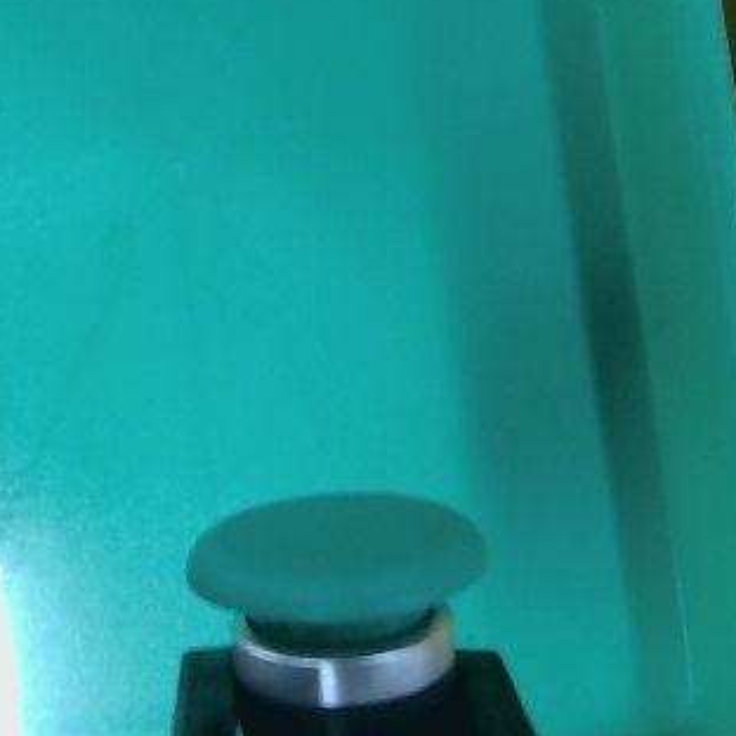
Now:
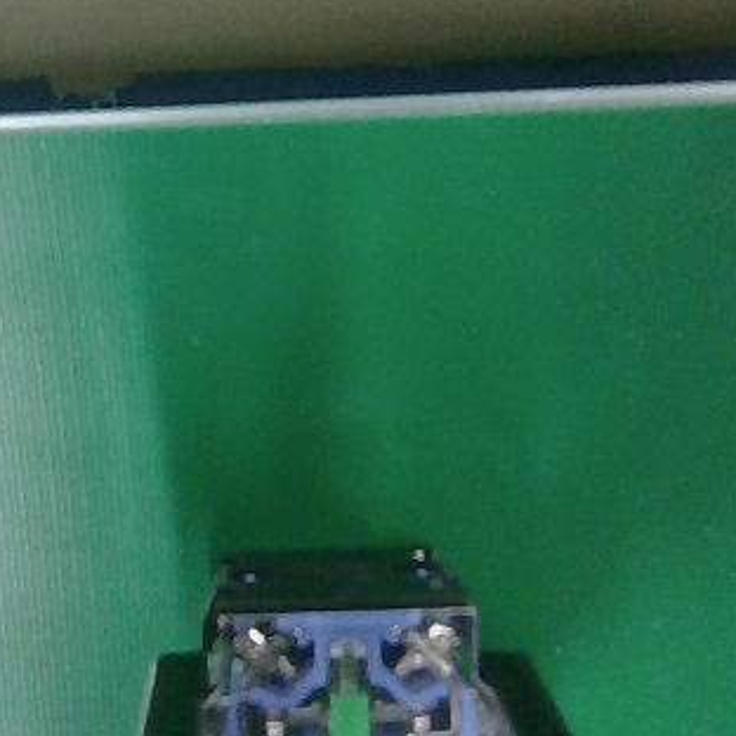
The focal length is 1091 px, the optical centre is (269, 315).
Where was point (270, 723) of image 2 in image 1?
out of view
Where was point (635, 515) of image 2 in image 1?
out of view
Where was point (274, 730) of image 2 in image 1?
out of view
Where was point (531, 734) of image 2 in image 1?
on the gripper
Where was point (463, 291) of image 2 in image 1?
out of view
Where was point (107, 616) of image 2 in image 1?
out of view
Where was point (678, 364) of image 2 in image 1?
out of view
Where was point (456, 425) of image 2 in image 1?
out of view
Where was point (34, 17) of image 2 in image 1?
out of view
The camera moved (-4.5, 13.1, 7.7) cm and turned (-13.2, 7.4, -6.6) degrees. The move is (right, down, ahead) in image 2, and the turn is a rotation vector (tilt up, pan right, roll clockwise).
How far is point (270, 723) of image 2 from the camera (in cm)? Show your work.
Same point in image 1: out of view, so can't triangulate
Estimated depth ≈ 14.2 cm
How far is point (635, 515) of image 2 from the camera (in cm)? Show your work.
Same point in image 1: out of view, so can't triangulate
Estimated depth ≈ 16.0 cm
